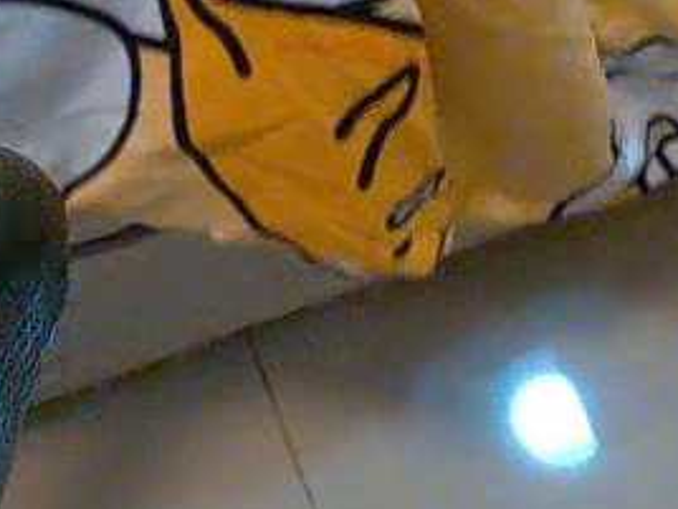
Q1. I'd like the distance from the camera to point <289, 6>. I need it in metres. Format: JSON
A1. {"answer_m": 0.311}

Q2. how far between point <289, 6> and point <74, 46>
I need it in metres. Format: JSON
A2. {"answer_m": 0.079}

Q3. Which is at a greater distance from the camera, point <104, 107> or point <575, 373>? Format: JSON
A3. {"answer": "point <575, 373>"}

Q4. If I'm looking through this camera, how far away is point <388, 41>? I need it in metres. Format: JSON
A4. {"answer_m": 0.320}

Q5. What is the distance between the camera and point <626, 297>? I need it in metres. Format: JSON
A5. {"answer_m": 0.842}

